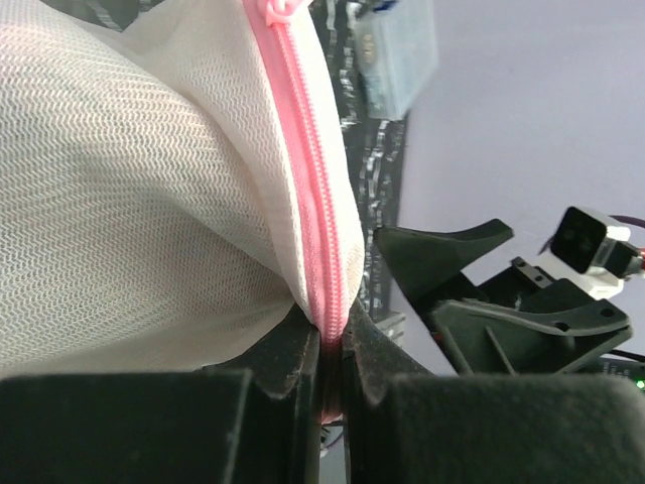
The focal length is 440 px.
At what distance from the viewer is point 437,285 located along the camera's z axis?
33.7 centimetres

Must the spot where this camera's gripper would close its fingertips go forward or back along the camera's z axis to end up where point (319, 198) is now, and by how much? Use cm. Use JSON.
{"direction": "back", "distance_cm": 5.2}

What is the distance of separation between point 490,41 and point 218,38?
0.763 meters

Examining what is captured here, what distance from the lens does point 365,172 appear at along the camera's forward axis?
61.6 centimetres

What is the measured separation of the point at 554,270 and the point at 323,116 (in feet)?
0.938

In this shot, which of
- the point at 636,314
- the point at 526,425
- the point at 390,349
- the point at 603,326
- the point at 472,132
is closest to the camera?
the point at 526,425

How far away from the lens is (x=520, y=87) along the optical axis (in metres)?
0.707

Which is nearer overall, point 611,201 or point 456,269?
point 456,269

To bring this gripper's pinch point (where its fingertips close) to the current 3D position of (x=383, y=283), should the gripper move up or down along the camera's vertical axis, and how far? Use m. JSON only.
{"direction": "down", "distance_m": 0.051}

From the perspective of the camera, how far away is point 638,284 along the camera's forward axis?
62.5 centimetres

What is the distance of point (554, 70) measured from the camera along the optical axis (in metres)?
0.681

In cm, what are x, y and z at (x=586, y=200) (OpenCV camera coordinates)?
(41.0, -6.5, 65.9)

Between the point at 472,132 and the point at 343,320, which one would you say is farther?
the point at 472,132

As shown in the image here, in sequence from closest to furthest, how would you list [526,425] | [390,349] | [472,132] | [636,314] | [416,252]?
[526,425], [390,349], [416,252], [636,314], [472,132]

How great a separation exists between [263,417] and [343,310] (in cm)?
6.3

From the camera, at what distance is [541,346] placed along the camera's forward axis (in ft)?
0.823

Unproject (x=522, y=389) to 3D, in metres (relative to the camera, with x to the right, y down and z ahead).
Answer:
(0.015, 0.011, 0.032)

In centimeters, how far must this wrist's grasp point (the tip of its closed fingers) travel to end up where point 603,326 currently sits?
18.5

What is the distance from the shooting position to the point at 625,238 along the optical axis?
29.3cm

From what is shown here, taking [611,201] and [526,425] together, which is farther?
[611,201]

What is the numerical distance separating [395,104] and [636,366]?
412mm

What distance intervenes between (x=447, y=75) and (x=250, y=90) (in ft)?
2.500

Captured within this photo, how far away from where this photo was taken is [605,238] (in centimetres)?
29.3

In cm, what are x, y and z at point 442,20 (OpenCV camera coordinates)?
(21.7, -39.8, 77.4)

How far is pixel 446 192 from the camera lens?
771 millimetres

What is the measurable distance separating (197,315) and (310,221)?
0.059 meters

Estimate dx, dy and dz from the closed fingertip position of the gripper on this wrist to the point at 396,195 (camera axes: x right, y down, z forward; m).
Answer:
(0.123, -0.098, 0.584)
